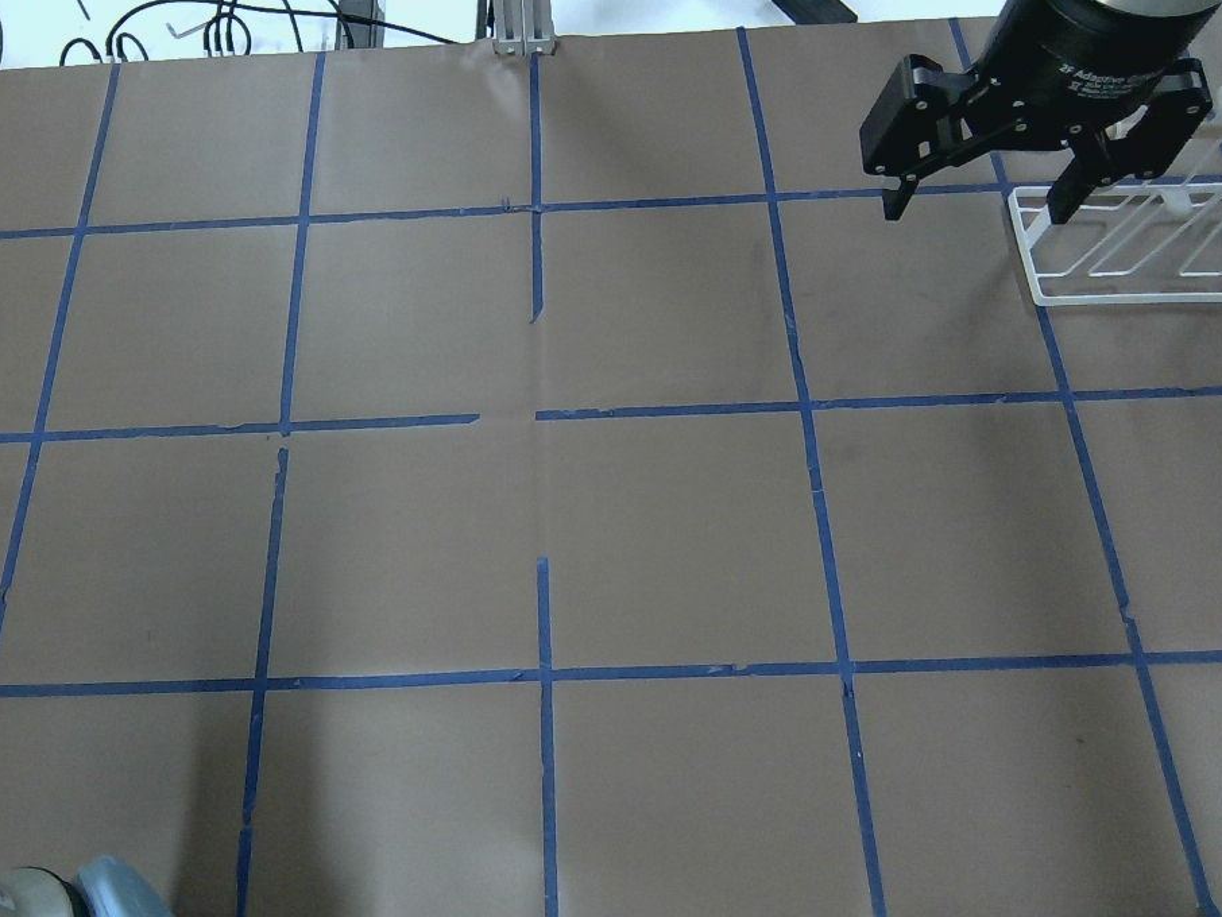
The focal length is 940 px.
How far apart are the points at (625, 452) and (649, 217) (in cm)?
26.6
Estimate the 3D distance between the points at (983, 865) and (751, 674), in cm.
21.4
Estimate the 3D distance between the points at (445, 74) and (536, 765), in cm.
74.6
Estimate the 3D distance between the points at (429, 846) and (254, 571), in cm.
27.7
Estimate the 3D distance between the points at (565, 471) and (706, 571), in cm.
15.3
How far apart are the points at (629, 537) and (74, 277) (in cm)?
63.4
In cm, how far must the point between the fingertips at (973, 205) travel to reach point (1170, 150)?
9.6
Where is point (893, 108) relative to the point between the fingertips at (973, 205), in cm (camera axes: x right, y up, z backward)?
-7.3, 3.2, 6.9
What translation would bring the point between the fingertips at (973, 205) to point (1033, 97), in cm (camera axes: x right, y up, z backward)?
-3.1, 1.9, 12.1
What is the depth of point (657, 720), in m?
0.77
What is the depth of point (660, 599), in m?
0.81
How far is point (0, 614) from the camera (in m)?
0.83
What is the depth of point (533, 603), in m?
0.81
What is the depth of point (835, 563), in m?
0.81
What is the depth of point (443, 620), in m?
0.81
